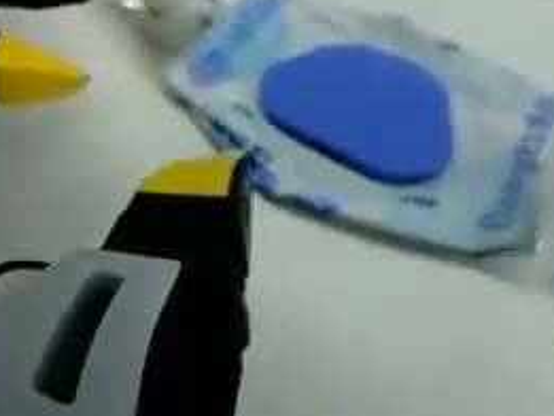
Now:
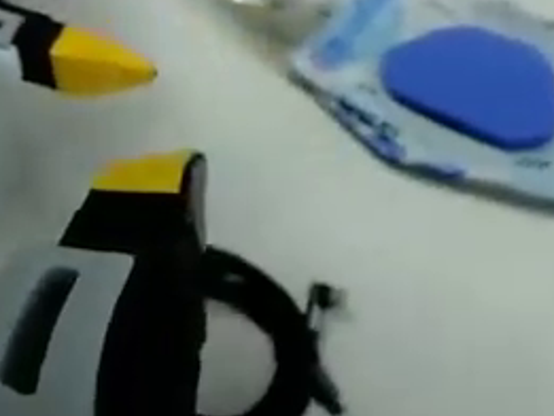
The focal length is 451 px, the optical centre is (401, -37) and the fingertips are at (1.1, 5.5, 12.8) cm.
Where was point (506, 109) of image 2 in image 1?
[391, 138]
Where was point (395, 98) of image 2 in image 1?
[272, 121]
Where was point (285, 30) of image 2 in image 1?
[165, 41]
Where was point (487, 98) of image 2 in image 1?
[371, 125]
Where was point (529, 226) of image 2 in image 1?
[413, 270]
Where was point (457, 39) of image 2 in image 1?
[345, 57]
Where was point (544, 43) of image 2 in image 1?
[437, 65]
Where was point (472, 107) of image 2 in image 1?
[354, 134]
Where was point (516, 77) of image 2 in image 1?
[406, 102]
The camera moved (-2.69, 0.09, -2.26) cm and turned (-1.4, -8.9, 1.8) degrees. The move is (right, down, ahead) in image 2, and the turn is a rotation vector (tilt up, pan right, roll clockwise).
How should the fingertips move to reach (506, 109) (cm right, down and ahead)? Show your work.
In image 1: (391, 138)
Lens distortion: too large to triangulate
Depth ≈ 22.9 cm
Right of the camera ≈ 5.6 cm
Down from the camera ≈ 7.9 cm
From the fingertips = (right, down, depth) - fingertips = (5.6, 7.9, 22.9) - (1.1, 5.5, 12.8) = (4.5, 2.4, 10.1) cm
Is that point where the fingertips would close? no
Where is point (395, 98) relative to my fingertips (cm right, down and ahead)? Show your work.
In image 1: (272, 121)
Lens distortion: too large to triangulate
Depth ≈ 25.1 cm
Right of the camera ≈ -0.3 cm
Down from the camera ≈ 7.8 cm
From the fingertips = (right, down, depth) - fingertips = (-0.3, 7.8, 25.1) - (1.1, 5.5, 12.8) = (-1.4, 2.3, 12.3) cm
Is that point where the fingertips would close? no
